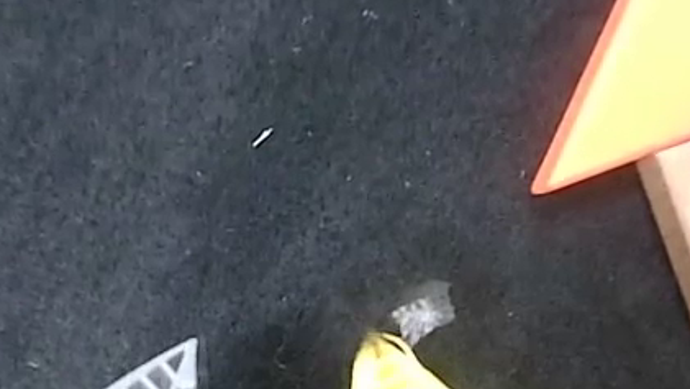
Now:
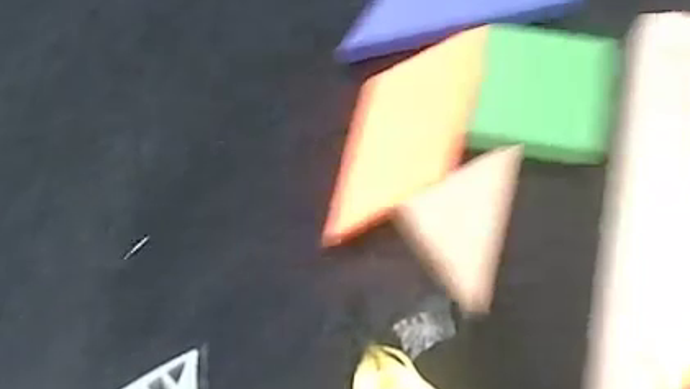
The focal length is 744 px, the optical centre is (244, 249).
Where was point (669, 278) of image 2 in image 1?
out of view
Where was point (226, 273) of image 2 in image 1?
[367, 205]
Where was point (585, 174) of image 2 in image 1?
out of view
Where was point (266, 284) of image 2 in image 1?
[421, 232]
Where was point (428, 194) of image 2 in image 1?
out of view
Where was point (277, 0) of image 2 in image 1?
out of view
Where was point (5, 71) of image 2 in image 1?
out of view
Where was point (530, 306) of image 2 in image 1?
out of view
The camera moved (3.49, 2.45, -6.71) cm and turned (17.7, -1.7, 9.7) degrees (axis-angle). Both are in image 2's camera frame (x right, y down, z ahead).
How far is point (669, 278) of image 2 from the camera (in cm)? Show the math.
Same point in image 1: out of view, so can't triangulate
Estimated depth ≈ 19.3 cm
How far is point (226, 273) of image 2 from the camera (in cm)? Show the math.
Same point in image 1: (367, 205)
Lens distortion: small
Corrected for the turn = (367, 205) rotated by (-17.7, 1.7, -9.7) degrees = (404, 415)
Disparity in x = 404 - 226 = 178 px
Pixels from centre = 404 - 244 = 160 px
Depth = (focal length * move right - pixels from centre * move ahead) / disparity = (744 * 3.49 - 160 * (-6.71)) / 178 = (2596.56 - (-1073.6)) / 178 = 3670.16 / 178 = 20.6 cm
